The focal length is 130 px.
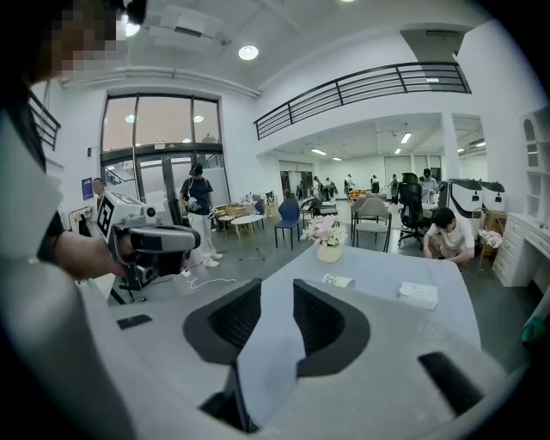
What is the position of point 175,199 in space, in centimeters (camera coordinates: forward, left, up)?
(300.6, 278.5, 43.5)

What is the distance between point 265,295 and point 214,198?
398.9cm

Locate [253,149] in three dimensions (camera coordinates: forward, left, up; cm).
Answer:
(426.9, 83.9, 236.3)

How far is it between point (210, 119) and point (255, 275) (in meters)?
4.660

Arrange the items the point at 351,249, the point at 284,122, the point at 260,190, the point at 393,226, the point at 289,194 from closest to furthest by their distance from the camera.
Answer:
the point at 351,249
the point at 393,226
the point at 284,122
the point at 260,190
the point at 289,194

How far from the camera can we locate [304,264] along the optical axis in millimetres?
574

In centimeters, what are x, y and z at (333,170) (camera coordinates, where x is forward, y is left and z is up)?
(547.7, -251.7, 205.6)

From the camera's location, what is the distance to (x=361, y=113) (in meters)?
2.066

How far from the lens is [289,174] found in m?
5.382

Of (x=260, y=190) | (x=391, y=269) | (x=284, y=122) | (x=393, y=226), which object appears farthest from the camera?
(x=260, y=190)

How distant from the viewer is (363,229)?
1575mm

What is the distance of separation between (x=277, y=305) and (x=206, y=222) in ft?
7.062

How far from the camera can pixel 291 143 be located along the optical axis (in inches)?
145.46

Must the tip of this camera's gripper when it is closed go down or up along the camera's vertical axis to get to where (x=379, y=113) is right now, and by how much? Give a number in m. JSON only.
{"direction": "up", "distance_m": 2.138}

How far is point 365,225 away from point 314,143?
3349 millimetres

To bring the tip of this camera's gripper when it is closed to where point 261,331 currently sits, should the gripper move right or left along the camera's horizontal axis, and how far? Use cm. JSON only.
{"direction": "left", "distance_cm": 3.7}

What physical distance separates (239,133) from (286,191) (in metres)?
2.934

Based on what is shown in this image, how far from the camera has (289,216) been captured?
2418 mm

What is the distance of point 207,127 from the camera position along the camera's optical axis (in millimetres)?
3333

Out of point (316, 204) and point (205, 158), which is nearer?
point (316, 204)

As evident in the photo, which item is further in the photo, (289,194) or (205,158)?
(289,194)

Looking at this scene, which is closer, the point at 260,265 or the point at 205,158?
the point at 260,265

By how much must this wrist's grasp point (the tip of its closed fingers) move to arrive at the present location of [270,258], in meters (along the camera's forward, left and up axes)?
(1.979, 0.115, -0.652)

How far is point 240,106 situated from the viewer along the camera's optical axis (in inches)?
143.34

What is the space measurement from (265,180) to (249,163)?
88.5 centimetres

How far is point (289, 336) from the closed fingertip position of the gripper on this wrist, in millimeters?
306

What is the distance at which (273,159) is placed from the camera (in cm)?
497.2
